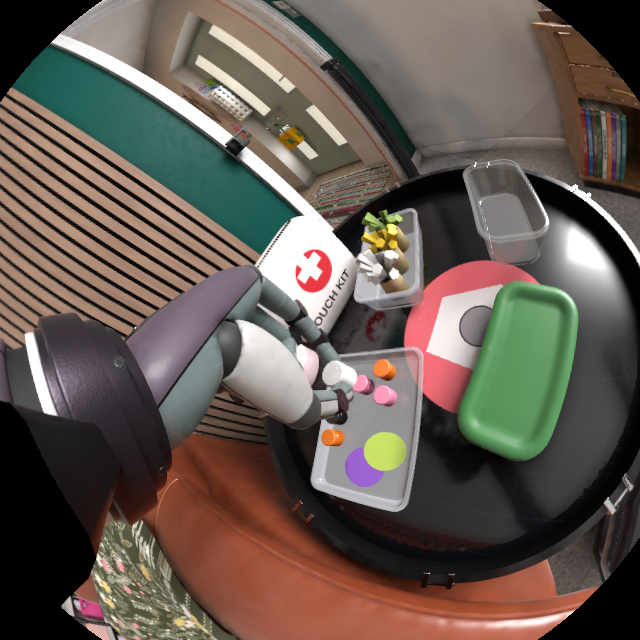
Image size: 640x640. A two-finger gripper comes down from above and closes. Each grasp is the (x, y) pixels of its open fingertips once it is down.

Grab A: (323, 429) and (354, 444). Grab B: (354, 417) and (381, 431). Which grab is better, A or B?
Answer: A

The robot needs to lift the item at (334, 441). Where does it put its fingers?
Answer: [[319, 431], [358, 440]]

